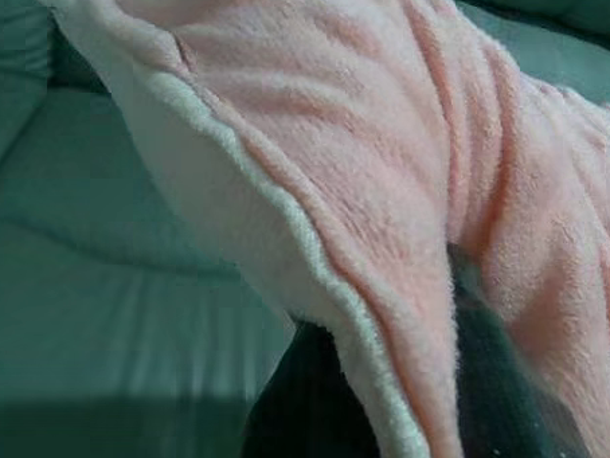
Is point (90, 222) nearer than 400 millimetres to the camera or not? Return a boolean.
False
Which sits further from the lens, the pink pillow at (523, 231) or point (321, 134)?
The pink pillow at (523, 231)
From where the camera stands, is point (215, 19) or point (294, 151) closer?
Point (294, 151)
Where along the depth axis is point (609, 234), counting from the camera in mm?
About 112 millimetres
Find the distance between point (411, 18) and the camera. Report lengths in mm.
About 109 millimetres
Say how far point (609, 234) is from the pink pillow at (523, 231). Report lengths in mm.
About 29 millimetres
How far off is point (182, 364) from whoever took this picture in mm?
About 485 millimetres
